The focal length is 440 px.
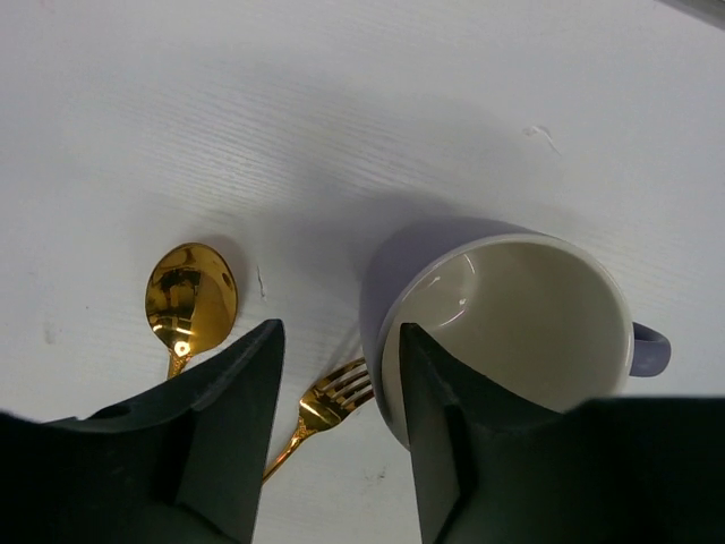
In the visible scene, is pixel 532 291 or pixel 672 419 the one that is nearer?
pixel 672 419

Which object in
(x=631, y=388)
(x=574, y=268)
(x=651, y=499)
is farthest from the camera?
(x=631, y=388)

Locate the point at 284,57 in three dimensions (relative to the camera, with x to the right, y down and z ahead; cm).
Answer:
(-3.3, -10.1, 20.0)

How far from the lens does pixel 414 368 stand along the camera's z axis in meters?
0.110

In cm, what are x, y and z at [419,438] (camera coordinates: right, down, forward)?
(1.4, 3.6, 9.9)

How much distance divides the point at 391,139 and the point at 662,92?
14.1cm

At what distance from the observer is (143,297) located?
0.717ft

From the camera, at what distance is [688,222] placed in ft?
0.785

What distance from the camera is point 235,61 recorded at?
19.8 centimetres

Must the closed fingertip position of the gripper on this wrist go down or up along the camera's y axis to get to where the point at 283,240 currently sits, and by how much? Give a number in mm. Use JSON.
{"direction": "up", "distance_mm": 36}

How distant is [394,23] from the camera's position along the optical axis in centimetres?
20.1

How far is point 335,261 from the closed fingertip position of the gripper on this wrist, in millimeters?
80

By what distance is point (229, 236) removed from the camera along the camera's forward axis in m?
0.216

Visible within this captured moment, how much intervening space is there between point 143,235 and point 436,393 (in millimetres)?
179

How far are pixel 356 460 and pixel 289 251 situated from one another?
0.416ft

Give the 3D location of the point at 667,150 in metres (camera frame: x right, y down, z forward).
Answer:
(0.162, -0.067, 0.229)

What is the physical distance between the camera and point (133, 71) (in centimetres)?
19.5

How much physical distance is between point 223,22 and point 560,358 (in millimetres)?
198

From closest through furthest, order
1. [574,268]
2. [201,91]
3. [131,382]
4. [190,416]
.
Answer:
[190,416], [574,268], [201,91], [131,382]

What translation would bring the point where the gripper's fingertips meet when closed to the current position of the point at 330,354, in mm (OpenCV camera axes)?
(-9, 23, 86)

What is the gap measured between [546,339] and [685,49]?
6.77 inches

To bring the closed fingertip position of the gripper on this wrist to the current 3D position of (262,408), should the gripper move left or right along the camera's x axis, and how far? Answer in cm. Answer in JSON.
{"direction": "left", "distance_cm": 2.0}

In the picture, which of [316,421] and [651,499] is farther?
[316,421]

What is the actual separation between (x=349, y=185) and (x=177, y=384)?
0.482 ft

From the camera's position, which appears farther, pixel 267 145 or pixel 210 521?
pixel 267 145

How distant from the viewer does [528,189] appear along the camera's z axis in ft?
0.741

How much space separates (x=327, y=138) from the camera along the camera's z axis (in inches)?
8.28
